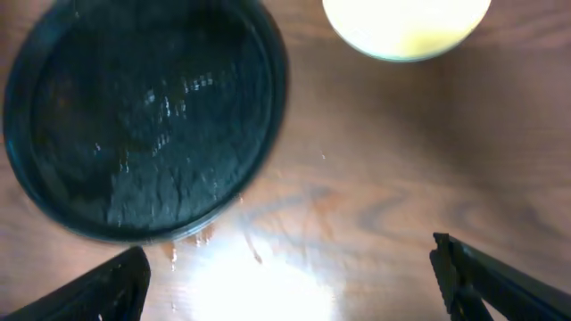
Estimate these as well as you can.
camera depth of the spot at (427, 242) ... 31.3 centimeters
the spot at (406, 215) distance from viewpoint ... 31.9 centimeters
distance camera to the spot at (393, 303) ... 30.9 centimeters
the spot at (525, 176) depth ... 31.1 centimeters
distance between the spot at (406, 215) and the spot at (427, 242) ... 3.6 centimeters
the spot at (120, 219) distance to camera ... 34.8 centimeters
the spot at (569, 102) depth from viewpoint ... 31.6 centimeters
